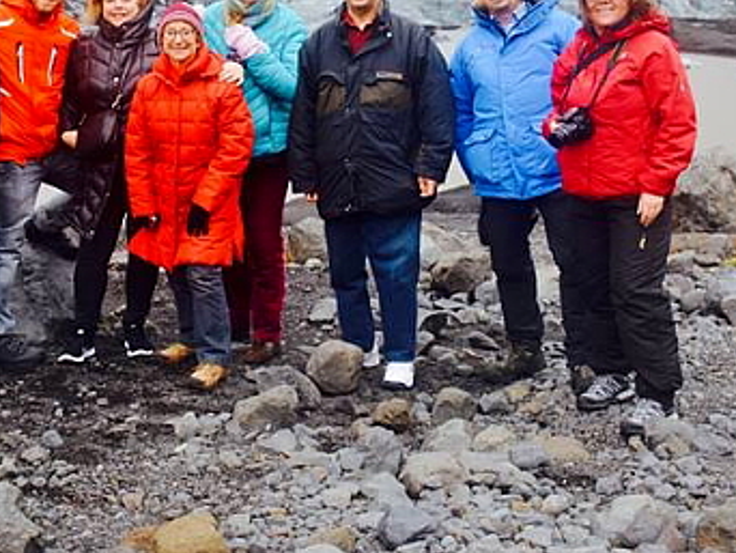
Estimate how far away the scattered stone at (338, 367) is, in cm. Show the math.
Opposite edges: (305, 367), (363, 367)
Actual size ≈ 18.5 cm
Apparent size = 363 - 305 = 58 px
Focal length ≈ 1240 px
Depth = focal length · actual size / apparent size = 1240 · 18.5 / 58 = 395.5 cm
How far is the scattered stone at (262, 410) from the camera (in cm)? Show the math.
Opposite edges: (233, 420), (299, 400)
Actual size ≈ 20.4 cm
Apparent size = √((299 - 233)² + (420 - 400)²) = 69 px
Depth = focal length · actual size / apparent size = 1240 · 20.4 / 69 = 366.6 cm
